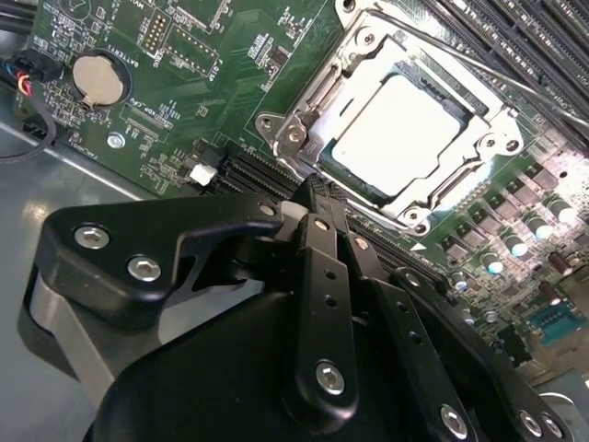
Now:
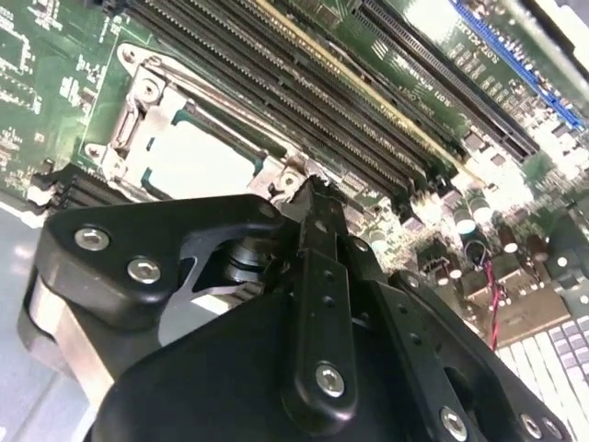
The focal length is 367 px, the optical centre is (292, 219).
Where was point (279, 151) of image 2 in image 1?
[483, 110]
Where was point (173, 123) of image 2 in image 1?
[383, 80]
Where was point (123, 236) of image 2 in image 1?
on the gripper
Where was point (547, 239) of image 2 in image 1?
out of view
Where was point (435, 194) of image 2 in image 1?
out of view
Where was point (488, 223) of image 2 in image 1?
out of view
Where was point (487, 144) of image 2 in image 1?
out of view
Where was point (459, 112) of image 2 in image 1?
out of view
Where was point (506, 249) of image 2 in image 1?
out of view
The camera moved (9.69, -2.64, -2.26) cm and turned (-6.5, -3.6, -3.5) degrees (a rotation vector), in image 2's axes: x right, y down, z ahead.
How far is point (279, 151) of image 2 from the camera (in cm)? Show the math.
Same point in image 1: (483, 110)
Lens distortion: small
With the camera's turn undone = (483, 110) rotated by (6.5, 3.6, 3.5) degrees = (530, 72)
Parallax in x = 530 - 279 = 251 px
Pixels from centre = 530 - 292 = 238 px
Depth = (focal length × move right - pixels from centre × move ahead) / parallax = (367 × 9.69 - 238 × (-2.26)) / 251 = (3556.23 - (-537.88)) / 251 = 4094.11 / 251 = 16.3 cm
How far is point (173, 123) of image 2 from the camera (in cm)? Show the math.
Same point in image 1: (383, 80)
Lens distortion: small
With the camera's turn undone = (383, 80) rotated by (6.5, 3.6, 3.5) degrees = (424, 34)
Parallax in x = 424 - 173 = 251 px
Pixels from centre = 424 - 292 = 132 px
Depth = (focal length × move right - pixels from centre × move ahead) / parallax = (367 × 9.69 - 132 × (-2.26)) / 251 = (3556.23 - (-298.32)) / 251 = 3854.55 / 251 = 15.4 cm
